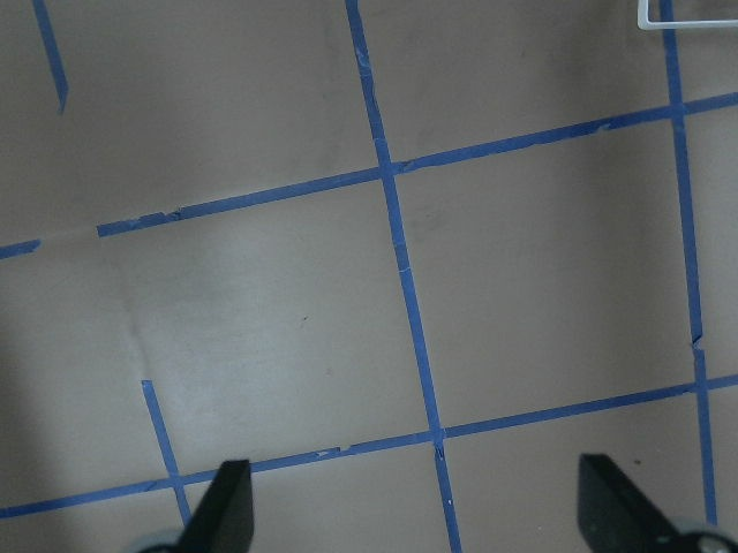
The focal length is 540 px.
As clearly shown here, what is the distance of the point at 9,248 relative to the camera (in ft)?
1.507

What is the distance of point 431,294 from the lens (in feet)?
1.516

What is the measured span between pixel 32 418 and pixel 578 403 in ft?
1.627

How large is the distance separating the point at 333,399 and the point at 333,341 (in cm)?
5.4

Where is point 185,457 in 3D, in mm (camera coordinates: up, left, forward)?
(-168, 172, 495)

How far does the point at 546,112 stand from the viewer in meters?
0.432

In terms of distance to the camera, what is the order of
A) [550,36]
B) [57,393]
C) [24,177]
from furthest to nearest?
1. [57,393]
2. [24,177]
3. [550,36]

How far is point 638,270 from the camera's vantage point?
17.93 inches

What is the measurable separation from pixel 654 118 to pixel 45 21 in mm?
493

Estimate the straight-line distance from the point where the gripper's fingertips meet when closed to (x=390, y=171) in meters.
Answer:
0.317

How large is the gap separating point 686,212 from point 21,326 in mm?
581

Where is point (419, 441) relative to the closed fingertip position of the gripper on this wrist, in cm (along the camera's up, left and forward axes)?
(-9.3, -3.2, 32.9)

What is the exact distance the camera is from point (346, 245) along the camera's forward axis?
0.455m

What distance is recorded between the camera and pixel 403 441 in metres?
0.489

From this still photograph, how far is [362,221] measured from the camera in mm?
451

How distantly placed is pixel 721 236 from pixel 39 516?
66.8cm

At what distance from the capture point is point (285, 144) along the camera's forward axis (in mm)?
440

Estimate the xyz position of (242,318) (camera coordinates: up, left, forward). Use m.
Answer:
(-0.037, 0.112, 0.469)

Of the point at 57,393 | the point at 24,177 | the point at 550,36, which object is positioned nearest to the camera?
the point at 550,36

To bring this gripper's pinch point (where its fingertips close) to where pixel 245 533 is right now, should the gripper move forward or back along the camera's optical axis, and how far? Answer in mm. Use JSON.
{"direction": "back", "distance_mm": 23}

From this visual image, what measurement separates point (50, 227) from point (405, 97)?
0.318 m

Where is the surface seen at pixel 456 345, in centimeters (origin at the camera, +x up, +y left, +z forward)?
(-6.0, -7.4, 47.1)

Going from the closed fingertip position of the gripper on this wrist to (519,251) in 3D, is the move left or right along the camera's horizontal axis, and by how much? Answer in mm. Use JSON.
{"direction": "right", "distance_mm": 113}

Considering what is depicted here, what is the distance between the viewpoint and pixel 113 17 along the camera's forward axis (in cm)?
42.3

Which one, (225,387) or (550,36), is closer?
(550,36)

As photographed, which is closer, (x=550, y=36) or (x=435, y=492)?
(x=550, y=36)

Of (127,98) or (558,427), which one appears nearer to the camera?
(127,98)
